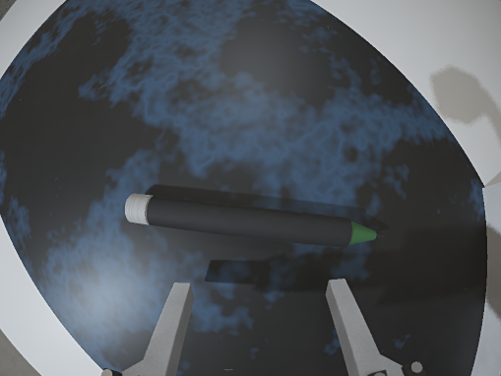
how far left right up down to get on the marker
The move is 0.6 centimeters left and 3.0 centimeters up.
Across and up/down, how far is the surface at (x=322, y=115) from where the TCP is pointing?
I'd say 3.6 centimeters right and 7.5 centimeters up.
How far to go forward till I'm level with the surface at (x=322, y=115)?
Close to 5.5 centimeters.
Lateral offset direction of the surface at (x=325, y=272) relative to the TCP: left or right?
Pretty sure it's right.
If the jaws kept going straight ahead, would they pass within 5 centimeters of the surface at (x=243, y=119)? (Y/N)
N.
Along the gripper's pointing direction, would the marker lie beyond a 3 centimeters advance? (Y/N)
N.
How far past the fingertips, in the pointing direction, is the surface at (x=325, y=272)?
About 1.5 centimeters, forward only.
